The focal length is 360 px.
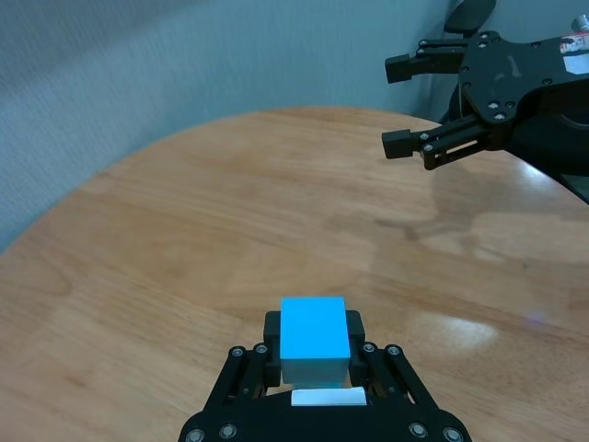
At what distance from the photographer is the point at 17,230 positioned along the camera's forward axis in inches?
15.49

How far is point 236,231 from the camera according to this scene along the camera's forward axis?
0.35 meters

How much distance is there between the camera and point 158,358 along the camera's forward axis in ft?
0.91

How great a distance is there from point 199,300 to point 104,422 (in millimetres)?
107

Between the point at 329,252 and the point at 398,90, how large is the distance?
0.90 meters

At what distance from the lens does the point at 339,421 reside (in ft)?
0.32

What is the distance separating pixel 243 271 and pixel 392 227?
141 mm

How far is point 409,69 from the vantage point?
10.77 inches

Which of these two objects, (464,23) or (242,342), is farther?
(464,23)

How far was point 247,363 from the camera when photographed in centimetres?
14.8

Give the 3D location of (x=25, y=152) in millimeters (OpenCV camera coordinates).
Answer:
(-273, -74, 368)

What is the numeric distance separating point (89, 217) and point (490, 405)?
0.40 meters

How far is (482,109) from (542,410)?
0.626 ft

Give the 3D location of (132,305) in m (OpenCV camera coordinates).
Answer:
(-0.137, 0.070, 0.311)

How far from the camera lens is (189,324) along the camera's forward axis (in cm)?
29.2

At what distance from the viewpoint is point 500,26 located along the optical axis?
3.484 feet

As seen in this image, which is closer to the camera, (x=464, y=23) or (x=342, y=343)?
(x=342, y=343)

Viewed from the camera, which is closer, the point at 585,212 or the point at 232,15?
the point at 585,212

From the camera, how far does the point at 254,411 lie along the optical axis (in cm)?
10.2

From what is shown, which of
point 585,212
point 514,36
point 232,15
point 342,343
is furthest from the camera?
point 514,36

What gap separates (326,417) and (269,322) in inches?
2.86

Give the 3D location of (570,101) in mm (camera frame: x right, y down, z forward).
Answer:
(169, -74, 216)

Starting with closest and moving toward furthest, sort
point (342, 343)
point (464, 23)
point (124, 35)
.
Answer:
point (342, 343) → point (124, 35) → point (464, 23)
